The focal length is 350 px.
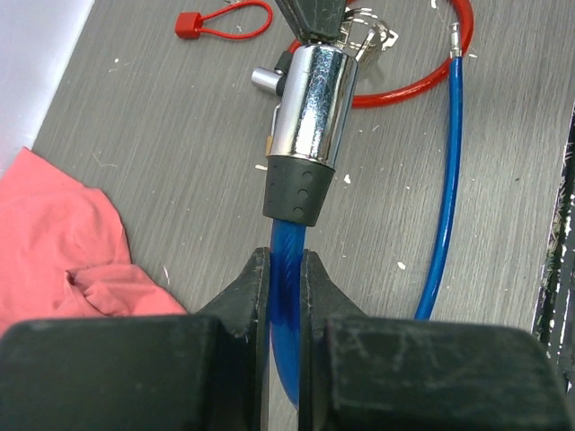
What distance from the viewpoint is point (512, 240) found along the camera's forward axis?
317 millimetres

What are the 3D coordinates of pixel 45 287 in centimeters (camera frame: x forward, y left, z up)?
(46.3, 32.2, -9.4)

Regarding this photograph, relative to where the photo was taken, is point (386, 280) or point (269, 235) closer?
point (386, 280)

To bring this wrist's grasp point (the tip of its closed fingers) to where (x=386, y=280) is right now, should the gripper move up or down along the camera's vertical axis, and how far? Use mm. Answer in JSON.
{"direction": "down", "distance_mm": 45}

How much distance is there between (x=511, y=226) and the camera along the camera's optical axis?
0.320m

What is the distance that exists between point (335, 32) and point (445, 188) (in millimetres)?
263

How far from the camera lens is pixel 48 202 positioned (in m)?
0.487

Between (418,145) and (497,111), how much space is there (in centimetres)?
8.2

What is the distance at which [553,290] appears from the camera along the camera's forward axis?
29.9 cm

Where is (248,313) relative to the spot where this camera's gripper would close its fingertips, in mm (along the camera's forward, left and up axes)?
(-68, 7, -5)

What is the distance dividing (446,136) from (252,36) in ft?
0.935

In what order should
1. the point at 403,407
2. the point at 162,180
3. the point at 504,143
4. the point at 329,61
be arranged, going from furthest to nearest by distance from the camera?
the point at 162,180 > the point at 504,143 > the point at 329,61 > the point at 403,407

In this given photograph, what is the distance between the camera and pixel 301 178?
114mm

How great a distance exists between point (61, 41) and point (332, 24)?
2.150 ft

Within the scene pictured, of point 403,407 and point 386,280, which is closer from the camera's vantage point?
point 403,407

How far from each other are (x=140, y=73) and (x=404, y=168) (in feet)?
1.340

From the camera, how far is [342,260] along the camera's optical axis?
362 millimetres

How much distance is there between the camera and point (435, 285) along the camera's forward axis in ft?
1.043

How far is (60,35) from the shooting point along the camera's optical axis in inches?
23.04

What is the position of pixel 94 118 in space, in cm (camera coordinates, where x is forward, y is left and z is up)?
(52.9, 29.2, 14.9)

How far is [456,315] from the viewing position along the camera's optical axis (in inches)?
12.50

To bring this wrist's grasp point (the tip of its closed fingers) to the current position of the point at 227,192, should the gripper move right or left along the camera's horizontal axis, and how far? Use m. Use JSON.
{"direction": "left", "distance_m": 0.070}

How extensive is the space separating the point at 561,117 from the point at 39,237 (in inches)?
25.30

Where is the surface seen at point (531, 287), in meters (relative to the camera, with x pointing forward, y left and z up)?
(0.305, -0.213, -0.062)

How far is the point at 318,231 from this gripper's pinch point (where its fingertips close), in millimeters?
230

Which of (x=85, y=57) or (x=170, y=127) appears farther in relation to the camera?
(x=85, y=57)

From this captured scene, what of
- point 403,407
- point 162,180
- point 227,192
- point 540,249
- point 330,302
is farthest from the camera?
point 162,180
